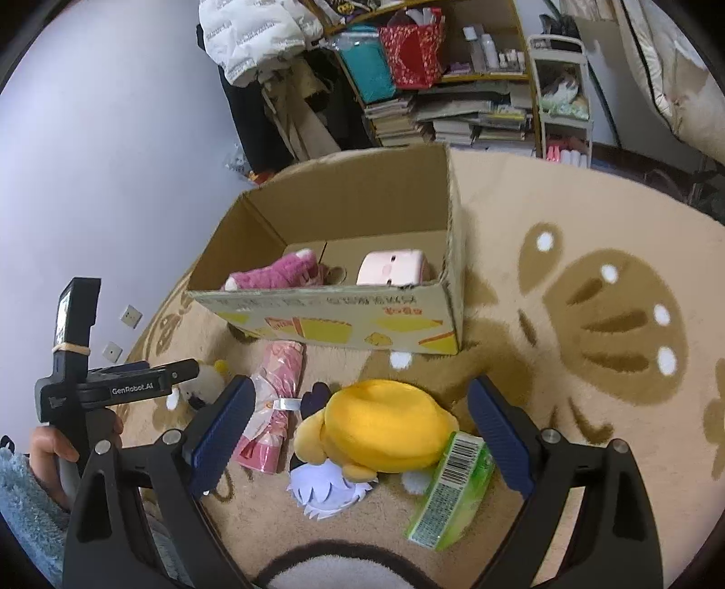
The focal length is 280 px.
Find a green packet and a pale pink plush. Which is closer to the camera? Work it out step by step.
Green packet: pixel (453, 490), depth: about 12.6 cm
Pale pink plush: pixel (392, 270), depth: about 21.8 cm
Compare the depths: 12.6 < 21.8
Closer to the camera: green packet
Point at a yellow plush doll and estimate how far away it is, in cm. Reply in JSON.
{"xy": [381, 431], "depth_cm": 15.0}
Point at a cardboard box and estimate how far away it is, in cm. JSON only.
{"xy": [335, 317], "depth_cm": 20.3}
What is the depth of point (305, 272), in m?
0.269
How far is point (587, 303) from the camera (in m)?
0.189
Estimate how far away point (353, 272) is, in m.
0.311
